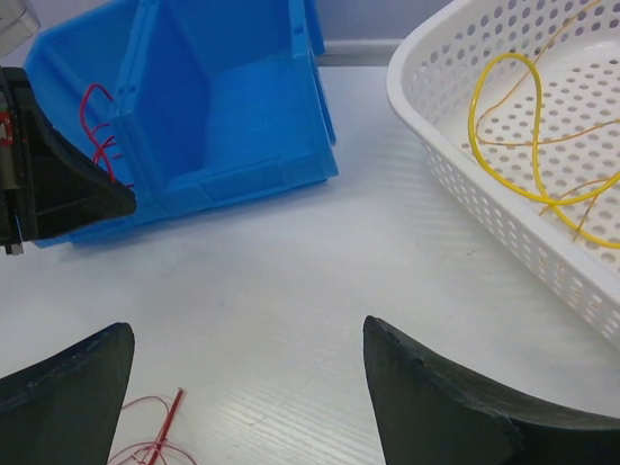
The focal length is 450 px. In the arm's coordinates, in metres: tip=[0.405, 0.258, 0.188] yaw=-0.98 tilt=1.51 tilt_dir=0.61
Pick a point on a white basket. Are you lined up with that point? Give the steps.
White basket: at (438, 64)
Going straight down, the gripper lands at: (345, 449)
Gap right in the image ≈ 0.113 m
Gap up in the image ≈ 0.241 m
Image right, in the arm's axes = (cos(yaw), sin(yaw)) = (cos(-0.98), sin(-0.98)) = (0.557, -0.830)
Image up, in the arm's axes = (-sin(yaw), cos(yaw)) = (0.830, 0.557)
Move = gap right × image right + gap up × image up = 0.113 × (0.557, -0.830) + 0.241 × (0.830, 0.557) = (0.263, 0.040) m
New position = tip + move = (0.405, 0.258) + (0.263, 0.040) = (0.668, 0.298) m
Distance to move = √(0.263² + 0.040²) = 0.266 m
Lined up (within 0.02 m)? 0.266 ≥ 0.02, so no
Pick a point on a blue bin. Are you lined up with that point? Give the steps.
Blue bin: at (218, 117)
Going straight down, the gripper lands at: (345, 449)
Gap right in the image ≈ -0.092 m
Gap up in the image ≈ 0.347 m
Image right, in the arm's axes = (cos(yaw), sin(yaw)) = (cos(-0.98), sin(-0.98)) = (0.557, -0.830)
Image up, in the arm's axes = (-sin(yaw), cos(yaw)) = (0.830, 0.557)
Move = gap right × image right + gap up × image up = -0.092 × (0.557, -0.830) + 0.347 × (0.830, 0.557) = (0.237, 0.270) m
New position = tip + move = (0.405, 0.258) + (0.237, 0.270) = (0.642, 0.528) m
Distance to move = √(0.237² + 0.270²) = 0.359 m
Lined up (within 0.02 m)? 0.359 ≥ 0.02, so no
